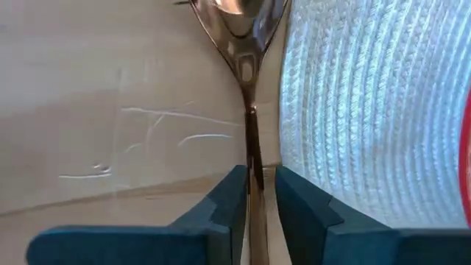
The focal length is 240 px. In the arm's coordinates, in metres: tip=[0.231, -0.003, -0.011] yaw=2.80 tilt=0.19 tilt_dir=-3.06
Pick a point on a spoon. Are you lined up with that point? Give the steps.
Spoon: at (239, 22)
Where the gripper would land: (259, 176)
Gap right in the picture ≈ -0.012 m
Gap up in the picture ≈ 0.063 m
Picture right, in the arm's axes = (cos(yaw), sin(yaw)) = (cos(2.80), sin(2.80)) = (-0.942, 0.335)
Picture up, in the arm's axes = (-sin(yaw), cos(yaw)) = (-0.335, -0.942)
Move = gap right · picture right + gap up · picture up = -0.012 · (-0.942, 0.335) + 0.063 · (-0.335, -0.942) = (-0.010, -0.063) m
New position = tip + move = (0.231, -0.003) + (-0.010, -0.063) = (0.221, -0.066) m
Distance to move = √((-0.010)² + (-0.063)²) = 0.064 m
Lined up (within 0.02 m)? 0.064 ≥ 0.02, so no
